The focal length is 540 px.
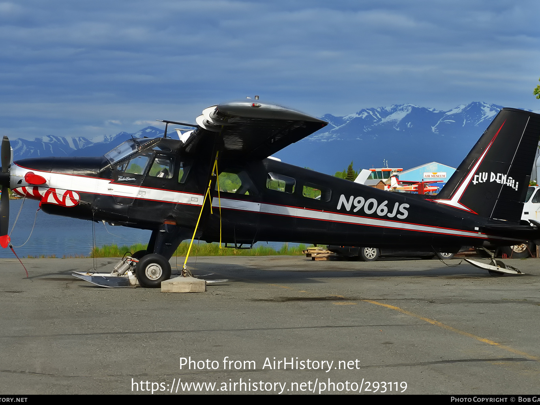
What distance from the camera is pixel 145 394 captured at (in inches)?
159

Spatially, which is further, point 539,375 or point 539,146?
point 539,146

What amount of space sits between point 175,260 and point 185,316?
10.6 metres

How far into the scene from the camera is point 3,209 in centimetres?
1047

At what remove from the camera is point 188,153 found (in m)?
11.0

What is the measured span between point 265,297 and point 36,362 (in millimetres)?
4870

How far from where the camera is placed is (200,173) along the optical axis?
11154mm

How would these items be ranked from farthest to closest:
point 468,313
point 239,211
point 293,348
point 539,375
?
point 239,211
point 468,313
point 293,348
point 539,375

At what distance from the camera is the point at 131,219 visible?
35.6 ft

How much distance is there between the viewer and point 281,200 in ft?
38.3

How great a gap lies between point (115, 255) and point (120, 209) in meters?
10.2

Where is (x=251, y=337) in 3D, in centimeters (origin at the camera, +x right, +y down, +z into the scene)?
(-21, 153, 609)

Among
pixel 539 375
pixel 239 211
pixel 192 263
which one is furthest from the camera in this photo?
pixel 192 263

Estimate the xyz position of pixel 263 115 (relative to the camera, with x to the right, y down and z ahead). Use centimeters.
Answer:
(-11, -140, 867)

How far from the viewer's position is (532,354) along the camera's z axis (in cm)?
528

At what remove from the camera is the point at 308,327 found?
662 centimetres

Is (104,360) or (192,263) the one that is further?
(192,263)

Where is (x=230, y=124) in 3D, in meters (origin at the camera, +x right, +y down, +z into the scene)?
(-0.71, -1.40, 9.68)

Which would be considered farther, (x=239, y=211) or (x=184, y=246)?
(x=184, y=246)

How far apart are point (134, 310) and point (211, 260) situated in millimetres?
10191

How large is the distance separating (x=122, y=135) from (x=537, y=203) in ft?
187

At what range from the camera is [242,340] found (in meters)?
5.92

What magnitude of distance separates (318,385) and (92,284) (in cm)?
773
